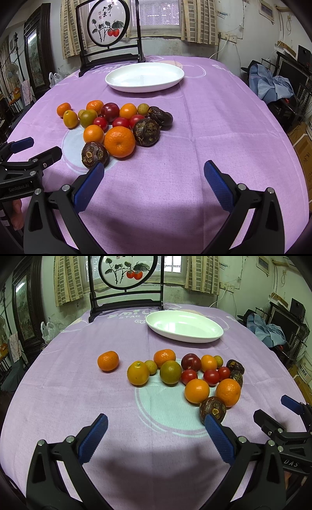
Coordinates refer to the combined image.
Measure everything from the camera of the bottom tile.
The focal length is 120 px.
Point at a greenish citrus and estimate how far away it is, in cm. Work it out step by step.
Position in the image: (170, 372)
Edges: (167, 384), (173, 360)
Size in the image = √((173 - 167)² + (384 - 360)²) = 25 px
Real size ≈ 4.1 cm
Depth = focal length × real size / size in the image = 120 × 4.1 / 25 = 19.7 cm
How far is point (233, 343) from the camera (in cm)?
31.7
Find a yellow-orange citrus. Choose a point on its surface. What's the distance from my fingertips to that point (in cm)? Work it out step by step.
Where the fingertips would meet: pixel (155, 411), depth ≈ 13.1 cm
Yellow-orange citrus: pixel (138, 373), depth ≈ 18.3 cm
Ahead = object depth - fingertip depth = 18.3 - 13.1 = 5.2 cm
Right of the fingertips ≈ -2.7 cm
Down from the fingertips ≈ -4.5 cm
Distance = √(ahead² + right² + down²) = √(5.2² + (-2.7)² + (-4.5)²) = 7.4 cm
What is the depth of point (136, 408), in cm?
17.3
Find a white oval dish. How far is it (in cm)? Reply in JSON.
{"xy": [184, 325], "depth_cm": 38.1}
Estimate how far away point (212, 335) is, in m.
0.334
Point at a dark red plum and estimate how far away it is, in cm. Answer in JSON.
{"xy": [191, 362], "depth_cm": 20.5}
